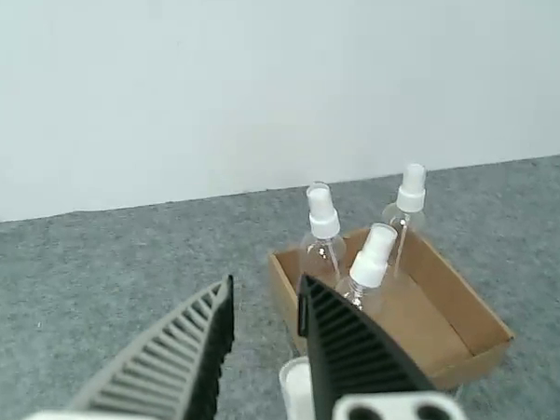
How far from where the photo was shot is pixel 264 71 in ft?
1.49

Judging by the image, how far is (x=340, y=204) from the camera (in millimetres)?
533

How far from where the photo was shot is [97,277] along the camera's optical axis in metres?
0.43

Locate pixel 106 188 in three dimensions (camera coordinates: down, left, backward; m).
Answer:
(-0.025, 0.204, -0.497)

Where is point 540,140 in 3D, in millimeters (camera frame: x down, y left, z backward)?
(-103, -386, -626)

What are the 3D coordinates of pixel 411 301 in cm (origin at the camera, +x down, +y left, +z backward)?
(9.1, -13.1, -41.9)

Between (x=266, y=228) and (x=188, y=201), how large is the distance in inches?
4.28

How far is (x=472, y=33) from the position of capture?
48.7cm

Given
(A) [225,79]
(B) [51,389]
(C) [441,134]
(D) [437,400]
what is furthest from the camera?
(C) [441,134]

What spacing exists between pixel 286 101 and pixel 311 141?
67mm

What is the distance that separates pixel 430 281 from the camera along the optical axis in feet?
1.35

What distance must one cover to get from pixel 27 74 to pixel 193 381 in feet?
1.37

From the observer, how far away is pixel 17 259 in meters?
0.44

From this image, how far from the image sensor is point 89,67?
1.344ft

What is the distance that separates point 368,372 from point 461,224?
0.46 m

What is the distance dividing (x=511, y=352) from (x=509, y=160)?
1.164 feet

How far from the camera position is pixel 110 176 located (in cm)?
48.8

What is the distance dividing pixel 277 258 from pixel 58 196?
274mm

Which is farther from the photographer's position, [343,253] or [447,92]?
[447,92]

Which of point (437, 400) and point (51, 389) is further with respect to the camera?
point (51, 389)

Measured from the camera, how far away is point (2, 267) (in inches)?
17.17

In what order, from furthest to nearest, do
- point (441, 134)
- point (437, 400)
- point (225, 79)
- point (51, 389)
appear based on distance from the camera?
point (441, 134) → point (225, 79) → point (51, 389) → point (437, 400)

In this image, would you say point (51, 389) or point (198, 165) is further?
point (198, 165)
